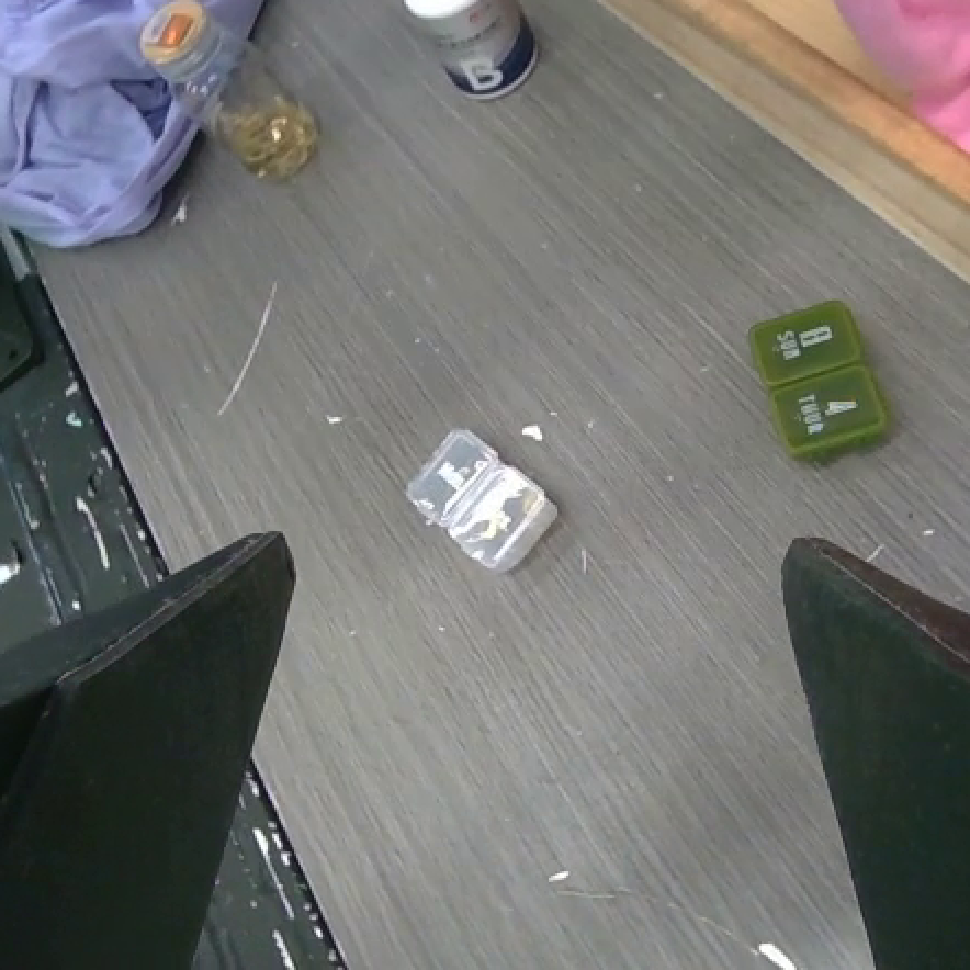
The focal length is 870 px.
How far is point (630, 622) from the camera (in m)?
0.353
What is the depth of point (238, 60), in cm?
44.3
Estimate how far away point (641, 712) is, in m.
0.340
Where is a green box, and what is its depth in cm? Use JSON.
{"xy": [799, 345], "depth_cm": 34.1}
